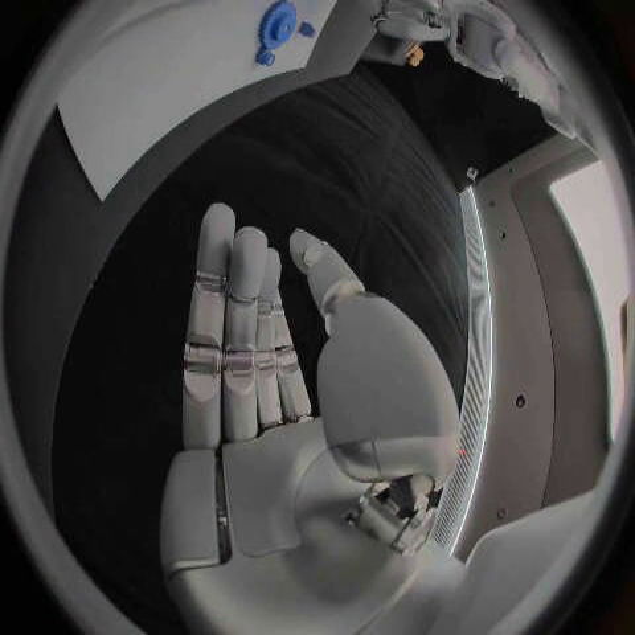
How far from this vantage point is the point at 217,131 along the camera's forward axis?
186mm

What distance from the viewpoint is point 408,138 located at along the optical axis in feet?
4.122

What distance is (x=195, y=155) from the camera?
0.582 ft

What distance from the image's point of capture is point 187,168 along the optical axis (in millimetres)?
172
